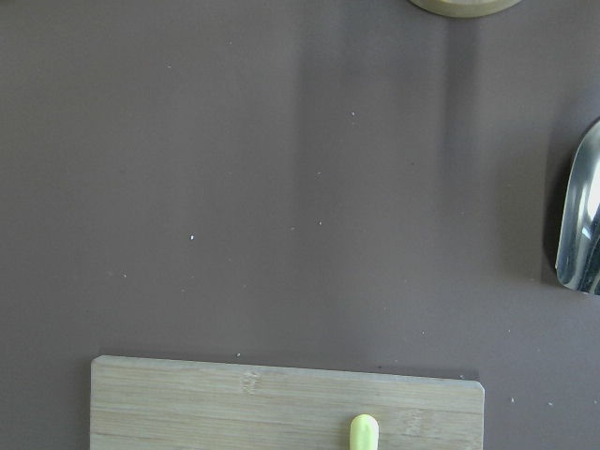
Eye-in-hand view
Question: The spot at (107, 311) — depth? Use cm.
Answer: about 39.3 cm

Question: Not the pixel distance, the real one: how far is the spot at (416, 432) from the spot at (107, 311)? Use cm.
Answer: about 28.4 cm

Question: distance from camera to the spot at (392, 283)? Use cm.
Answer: about 35.9 cm

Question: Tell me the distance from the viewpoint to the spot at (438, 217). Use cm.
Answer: about 35.4 cm

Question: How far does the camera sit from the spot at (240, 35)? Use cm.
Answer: about 37.8 cm

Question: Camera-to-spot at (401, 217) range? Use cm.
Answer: about 35.8 cm

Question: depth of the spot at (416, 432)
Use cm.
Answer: about 34.0 cm

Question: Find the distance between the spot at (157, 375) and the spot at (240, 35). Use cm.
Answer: about 30.2 cm

